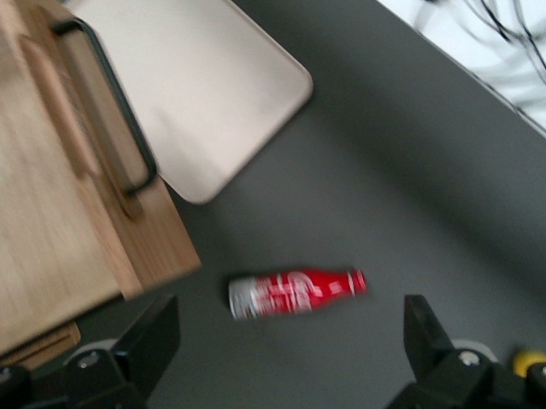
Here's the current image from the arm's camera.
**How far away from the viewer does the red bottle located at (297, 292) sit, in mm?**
531 mm from the camera.

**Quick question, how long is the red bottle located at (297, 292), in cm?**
It measures roughly 19.5 cm.

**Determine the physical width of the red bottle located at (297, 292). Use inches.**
Around 2.3 in across.

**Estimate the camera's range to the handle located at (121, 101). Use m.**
Depth: 0.306 m.

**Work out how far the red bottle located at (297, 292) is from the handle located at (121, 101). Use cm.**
Roughly 34.5 cm in a straight line.

